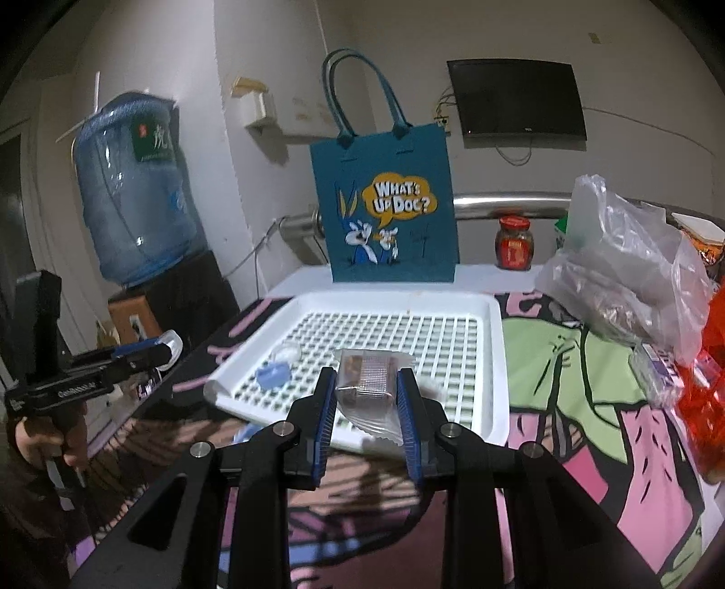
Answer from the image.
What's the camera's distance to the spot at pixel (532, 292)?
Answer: 0.399m
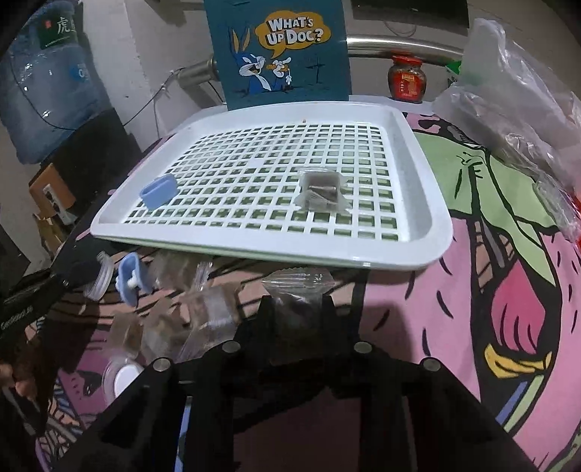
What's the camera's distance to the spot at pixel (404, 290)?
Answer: 0.127m
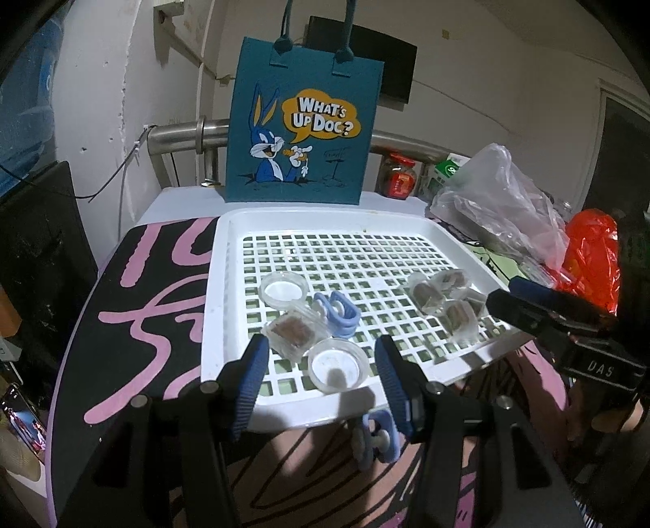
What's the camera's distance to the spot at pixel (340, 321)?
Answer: 0.179m
